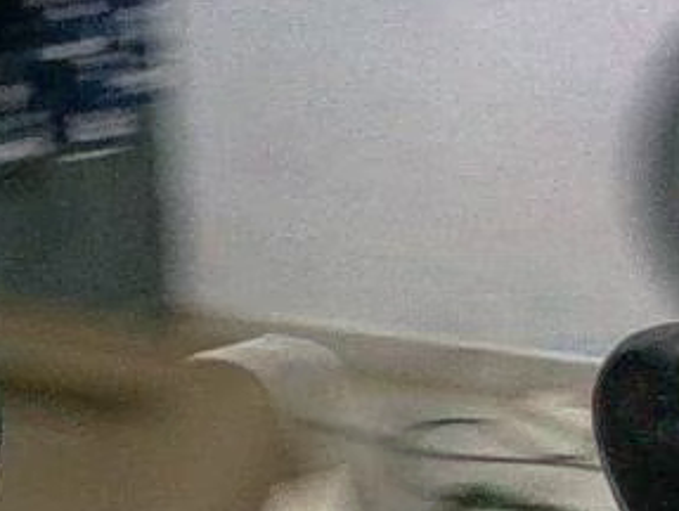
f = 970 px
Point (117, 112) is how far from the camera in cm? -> 92
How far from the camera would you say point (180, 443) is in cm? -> 27
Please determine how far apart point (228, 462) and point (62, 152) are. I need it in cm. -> 71
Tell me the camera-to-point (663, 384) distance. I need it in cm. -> 9
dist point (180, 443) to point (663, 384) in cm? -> 20
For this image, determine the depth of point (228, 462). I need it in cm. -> 28
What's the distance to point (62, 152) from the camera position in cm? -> 93
